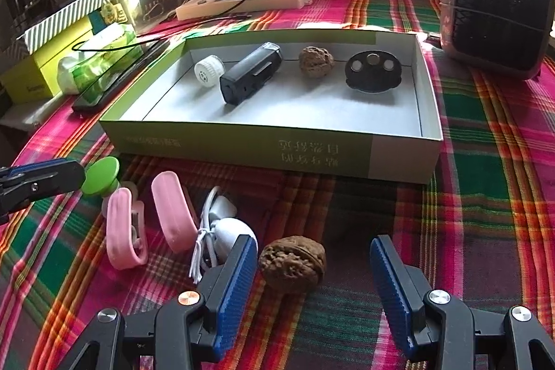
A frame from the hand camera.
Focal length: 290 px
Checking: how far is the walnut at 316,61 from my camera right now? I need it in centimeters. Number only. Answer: 23
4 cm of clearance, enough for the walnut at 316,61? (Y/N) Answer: Y
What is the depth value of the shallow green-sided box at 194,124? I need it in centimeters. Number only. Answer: 16
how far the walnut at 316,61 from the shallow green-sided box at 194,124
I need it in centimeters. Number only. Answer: 12
